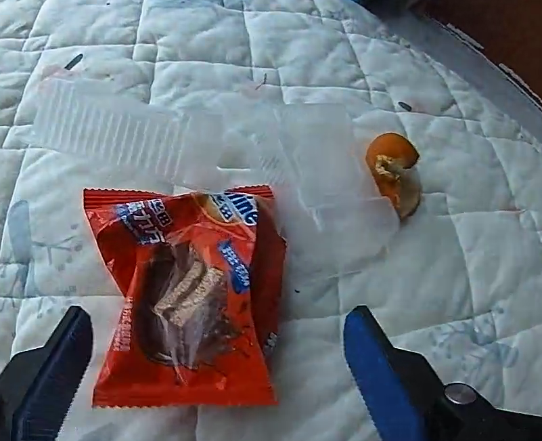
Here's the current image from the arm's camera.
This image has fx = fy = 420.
Input: Say the depth of the point at (x=354, y=108). Measure in mm.
Output: 248
Input: Straight-line distance, the point at (x=253, y=374) to the point at (x=354, y=108)? Measure in mm.
Output: 174
Input: Give an estimate of the distance between the point at (x=355, y=206) and the point at (x=335, y=8). Measure in mm.
Output: 182
Input: How much distance separates the camera from the point at (x=335, y=8)? Measure in mm.
Output: 298
